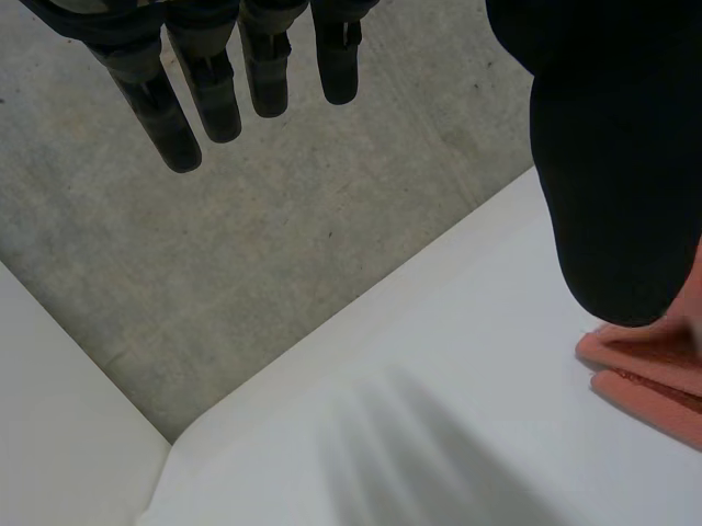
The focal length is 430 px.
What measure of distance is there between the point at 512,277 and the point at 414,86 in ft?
1.190

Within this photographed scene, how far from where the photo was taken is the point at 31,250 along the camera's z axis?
0.545 metres

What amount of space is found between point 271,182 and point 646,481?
1.714 ft

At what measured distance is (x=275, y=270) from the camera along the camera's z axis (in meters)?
0.613

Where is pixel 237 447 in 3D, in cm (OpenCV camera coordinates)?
(-11.8, 18.7, 44.2)

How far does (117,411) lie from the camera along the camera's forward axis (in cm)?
53.4

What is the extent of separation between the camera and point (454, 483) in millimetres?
232

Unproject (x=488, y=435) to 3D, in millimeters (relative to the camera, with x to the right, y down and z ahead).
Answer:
(78, 97, 246)

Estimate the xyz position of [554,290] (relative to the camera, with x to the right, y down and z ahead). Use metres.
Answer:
(0.156, 0.019, 0.330)

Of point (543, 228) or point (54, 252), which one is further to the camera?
point (54, 252)

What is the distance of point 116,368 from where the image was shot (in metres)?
0.584

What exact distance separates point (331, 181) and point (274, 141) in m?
0.095

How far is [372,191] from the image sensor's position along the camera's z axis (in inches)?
24.75

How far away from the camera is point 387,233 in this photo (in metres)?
0.642

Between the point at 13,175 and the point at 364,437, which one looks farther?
the point at 13,175

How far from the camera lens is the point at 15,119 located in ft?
1.719

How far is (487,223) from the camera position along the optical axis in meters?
0.569

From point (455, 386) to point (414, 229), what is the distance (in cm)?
37.3

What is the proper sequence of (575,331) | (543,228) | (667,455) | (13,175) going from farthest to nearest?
1. (13,175)
2. (543,228)
3. (575,331)
4. (667,455)

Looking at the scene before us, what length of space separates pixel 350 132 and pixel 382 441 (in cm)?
44.2

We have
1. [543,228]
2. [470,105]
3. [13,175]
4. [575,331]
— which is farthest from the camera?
[470,105]

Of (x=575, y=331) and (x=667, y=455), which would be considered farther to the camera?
(x=575, y=331)

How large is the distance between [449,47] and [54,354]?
0.660m
